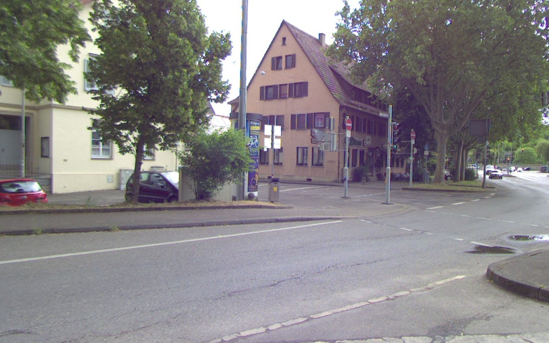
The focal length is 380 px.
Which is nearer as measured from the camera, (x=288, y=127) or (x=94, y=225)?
(x=94, y=225)

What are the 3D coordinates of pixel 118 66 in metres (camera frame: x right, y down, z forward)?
(-4.07, -2.66, 10.19)

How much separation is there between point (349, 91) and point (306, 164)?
479 inches

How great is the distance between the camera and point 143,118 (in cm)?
1193

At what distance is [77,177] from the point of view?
72.2ft

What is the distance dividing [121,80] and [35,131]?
1578 cm

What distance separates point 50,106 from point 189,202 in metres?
14.1

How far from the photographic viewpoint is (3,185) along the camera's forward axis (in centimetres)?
1277

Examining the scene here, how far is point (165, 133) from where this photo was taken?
11780mm

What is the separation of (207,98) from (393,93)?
2522 centimetres

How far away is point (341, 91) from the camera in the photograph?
34404 mm

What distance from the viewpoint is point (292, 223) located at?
9480 mm

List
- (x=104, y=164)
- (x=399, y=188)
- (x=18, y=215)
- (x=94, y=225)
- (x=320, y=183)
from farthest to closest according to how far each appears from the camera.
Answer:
(x=320, y=183) → (x=399, y=188) → (x=104, y=164) → (x=18, y=215) → (x=94, y=225)

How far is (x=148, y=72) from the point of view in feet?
38.5

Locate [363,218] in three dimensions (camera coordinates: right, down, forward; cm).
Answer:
(254, 129, 1066)

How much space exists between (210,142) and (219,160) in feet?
3.03

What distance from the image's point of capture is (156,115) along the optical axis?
1085 centimetres

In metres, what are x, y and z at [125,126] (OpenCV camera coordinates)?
(-3.92, -1.15, 10.27)

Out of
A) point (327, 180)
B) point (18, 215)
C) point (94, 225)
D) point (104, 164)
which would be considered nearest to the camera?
point (94, 225)

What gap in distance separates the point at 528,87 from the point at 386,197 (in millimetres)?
18583

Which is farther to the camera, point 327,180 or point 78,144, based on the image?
point 327,180

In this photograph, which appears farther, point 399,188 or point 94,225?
point 399,188

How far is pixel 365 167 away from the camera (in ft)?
119
